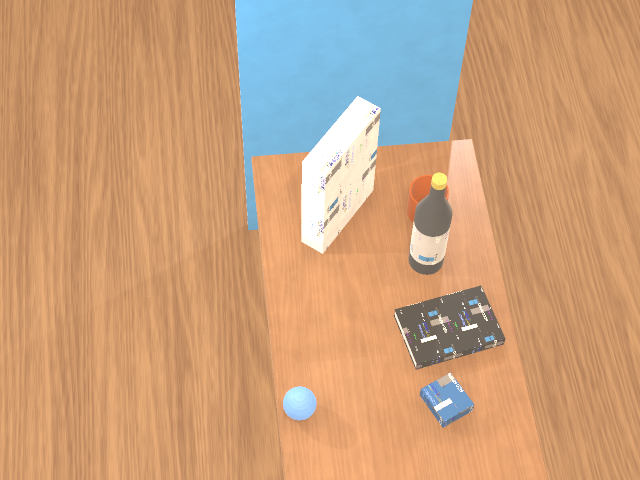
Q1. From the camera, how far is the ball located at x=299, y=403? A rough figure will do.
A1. It's 243 centimeters away.

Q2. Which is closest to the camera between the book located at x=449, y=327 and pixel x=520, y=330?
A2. The book located at x=449, y=327, by the look of it.

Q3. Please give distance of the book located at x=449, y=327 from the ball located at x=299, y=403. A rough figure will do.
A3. Looks like 37 centimeters.

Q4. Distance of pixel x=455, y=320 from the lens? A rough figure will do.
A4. That's 258 centimeters.

